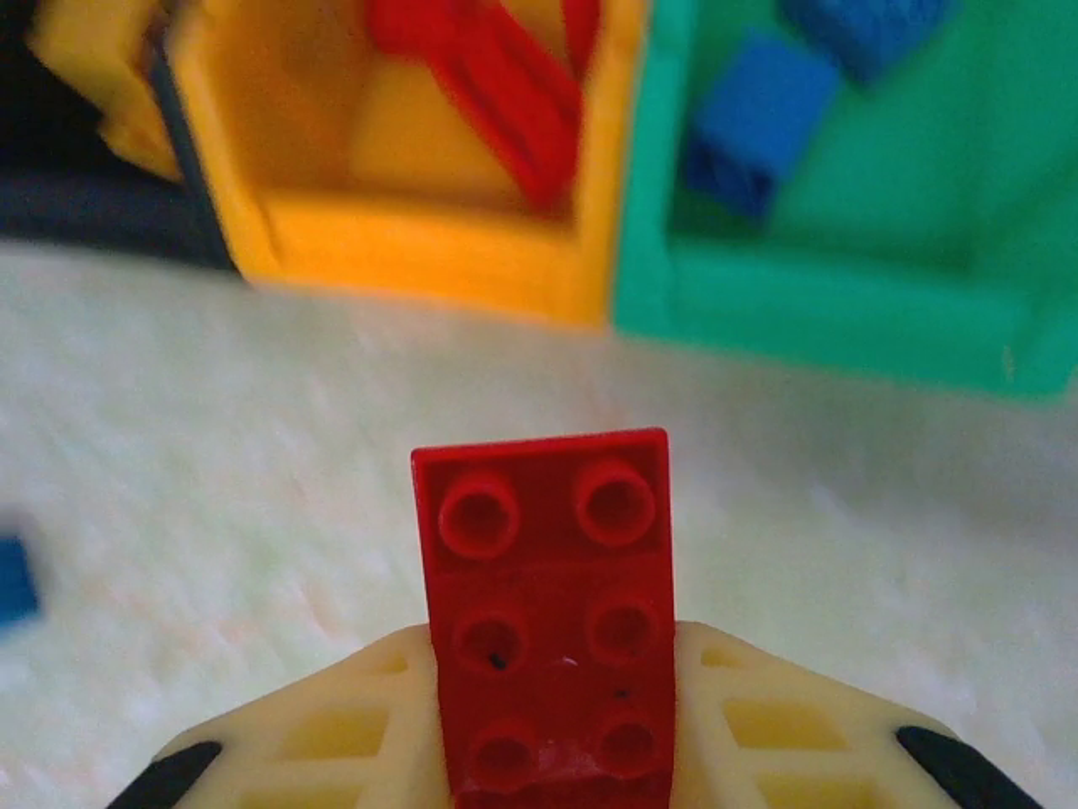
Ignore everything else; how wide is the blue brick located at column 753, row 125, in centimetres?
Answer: 3.3 cm
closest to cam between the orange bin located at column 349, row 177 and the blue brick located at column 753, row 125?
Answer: The blue brick
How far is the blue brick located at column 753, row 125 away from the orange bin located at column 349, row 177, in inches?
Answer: 5.7 in
